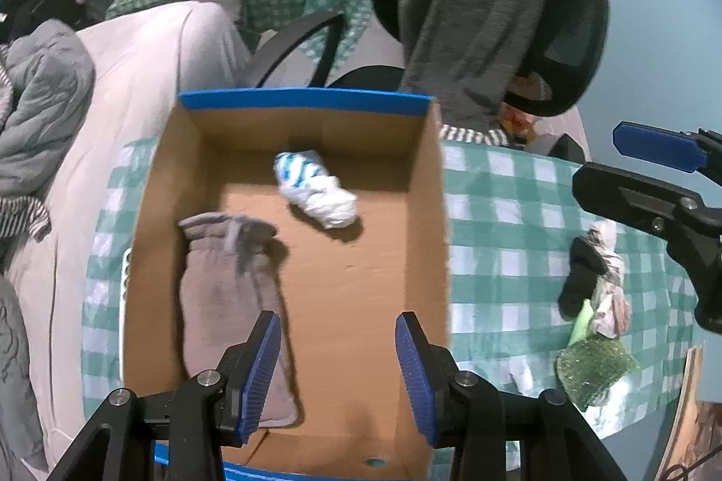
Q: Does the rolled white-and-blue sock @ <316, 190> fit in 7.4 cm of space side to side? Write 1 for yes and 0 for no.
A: 1
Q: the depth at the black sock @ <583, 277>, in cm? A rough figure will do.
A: Somewhere near 26 cm.
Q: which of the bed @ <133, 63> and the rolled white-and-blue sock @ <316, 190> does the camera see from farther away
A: I think the bed.
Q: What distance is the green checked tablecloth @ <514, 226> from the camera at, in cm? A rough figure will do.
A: Somewhere near 31 cm.
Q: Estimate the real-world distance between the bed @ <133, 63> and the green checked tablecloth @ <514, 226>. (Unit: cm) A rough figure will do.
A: Looks like 103 cm.
